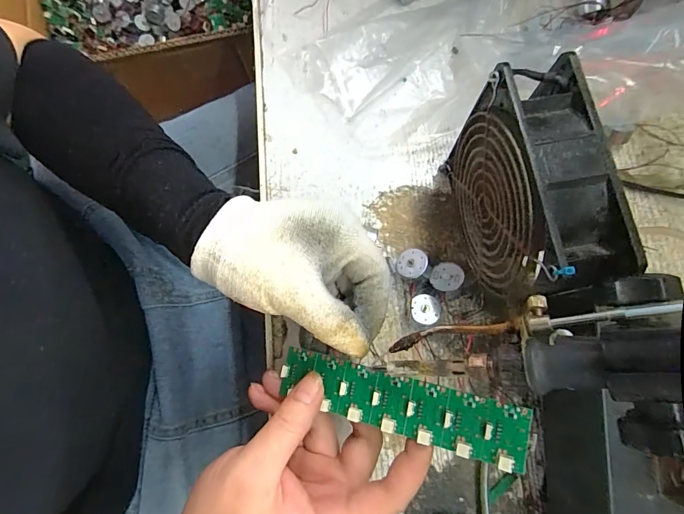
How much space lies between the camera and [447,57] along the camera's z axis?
33.5 centimetres

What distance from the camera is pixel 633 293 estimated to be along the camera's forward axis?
6.44 inches

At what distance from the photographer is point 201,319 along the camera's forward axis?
0.418 metres

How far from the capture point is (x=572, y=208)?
19.1 cm

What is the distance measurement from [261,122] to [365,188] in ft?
0.346

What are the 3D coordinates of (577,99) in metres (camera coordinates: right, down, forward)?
(0.122, -0.081, 0.199)

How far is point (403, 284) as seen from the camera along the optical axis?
0.297 metres

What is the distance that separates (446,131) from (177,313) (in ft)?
1.018

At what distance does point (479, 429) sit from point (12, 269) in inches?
12.17

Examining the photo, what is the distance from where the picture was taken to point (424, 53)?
1.082 feet

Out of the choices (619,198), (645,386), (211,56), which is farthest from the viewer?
(211,56)

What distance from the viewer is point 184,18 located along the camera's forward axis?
583 millimetres

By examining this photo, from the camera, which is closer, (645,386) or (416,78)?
(645,386)

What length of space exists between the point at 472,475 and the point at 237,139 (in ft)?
1.220

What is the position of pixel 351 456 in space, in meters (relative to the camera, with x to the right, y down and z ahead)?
(0.005, 0.116, 0.226)

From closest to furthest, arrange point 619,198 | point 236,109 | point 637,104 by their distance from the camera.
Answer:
point 619,198
point 637,104
point 236,109

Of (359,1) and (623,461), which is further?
(359,1)

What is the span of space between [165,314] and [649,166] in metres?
0.445

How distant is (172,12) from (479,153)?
1.877ft

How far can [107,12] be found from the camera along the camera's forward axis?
574 mm

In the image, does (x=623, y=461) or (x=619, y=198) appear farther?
(x=623, y=461)

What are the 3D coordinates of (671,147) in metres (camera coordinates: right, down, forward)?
(0.269, -0.089, 0.315)

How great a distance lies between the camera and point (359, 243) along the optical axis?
0.732 ft
